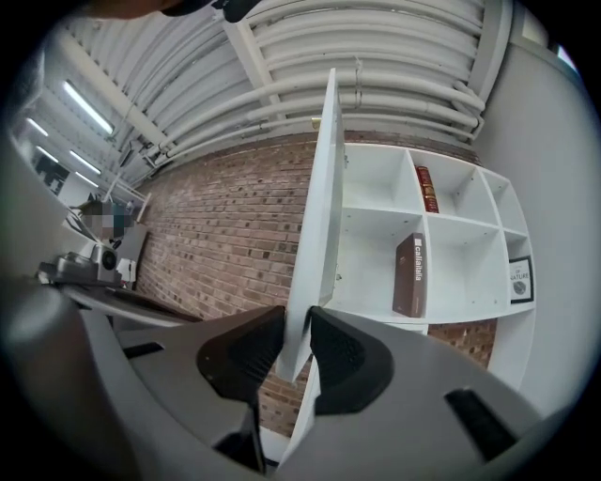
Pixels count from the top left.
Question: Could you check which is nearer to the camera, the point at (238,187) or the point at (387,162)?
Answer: The point at (387,162)

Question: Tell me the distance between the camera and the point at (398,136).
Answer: 87.2 centimetres

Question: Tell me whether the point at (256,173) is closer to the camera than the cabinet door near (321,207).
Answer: No

